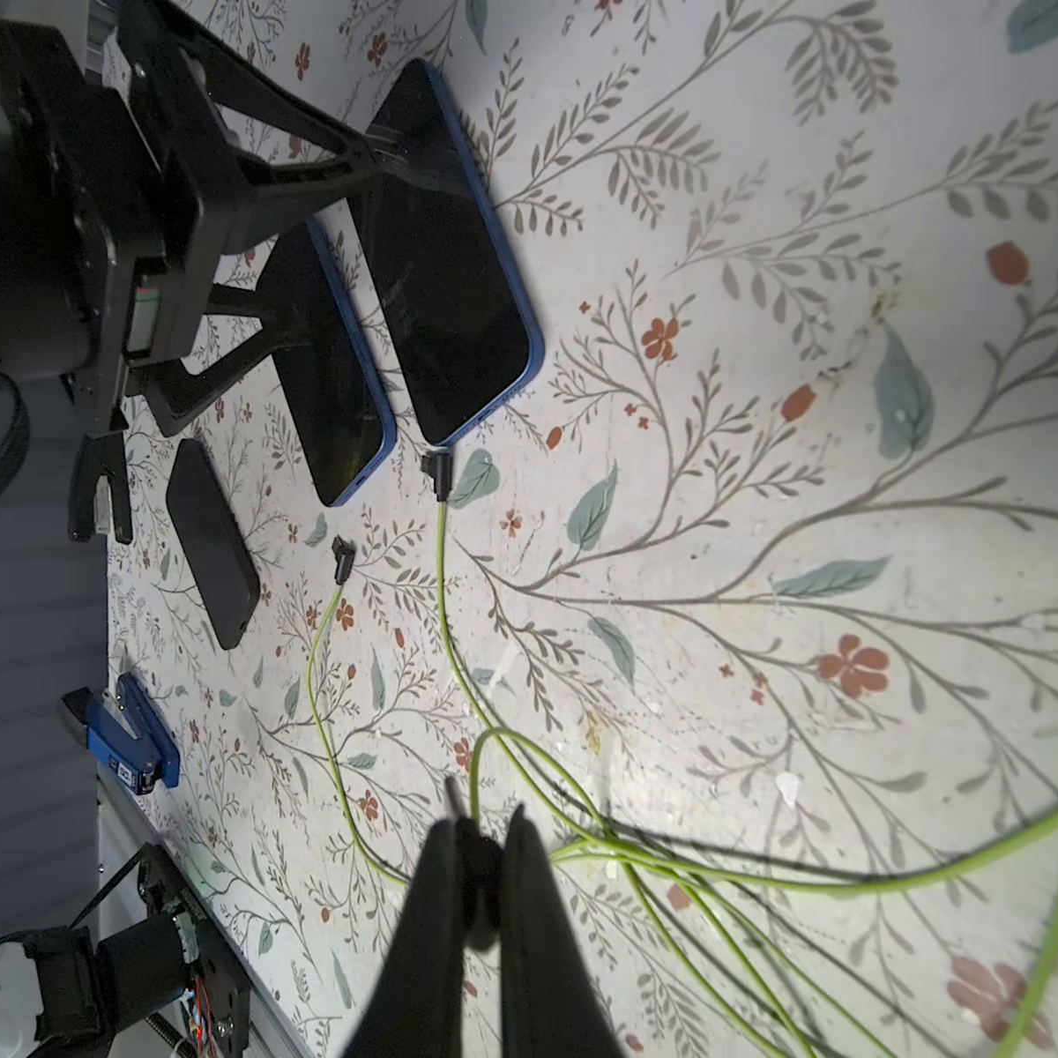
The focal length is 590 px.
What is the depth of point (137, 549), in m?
0.57
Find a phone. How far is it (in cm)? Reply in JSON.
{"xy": [437, 251], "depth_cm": 25.2}
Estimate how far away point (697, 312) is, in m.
0.18
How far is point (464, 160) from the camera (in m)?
0.24
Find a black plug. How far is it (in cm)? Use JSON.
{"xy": [437, 460], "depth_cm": 26.1}
